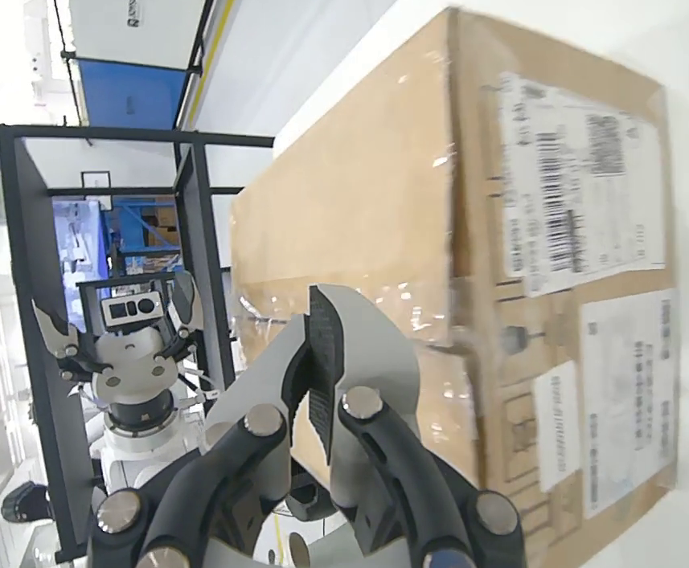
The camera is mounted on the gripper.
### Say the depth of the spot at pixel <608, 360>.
About 0.196 metres.

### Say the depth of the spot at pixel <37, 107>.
About 3.950 metres.

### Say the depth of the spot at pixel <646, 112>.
About 0.209 metres.

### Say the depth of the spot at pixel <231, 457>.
About 0.073 metres.

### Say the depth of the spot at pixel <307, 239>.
About 0.243 metres.

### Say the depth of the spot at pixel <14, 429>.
About 4.534 metres.

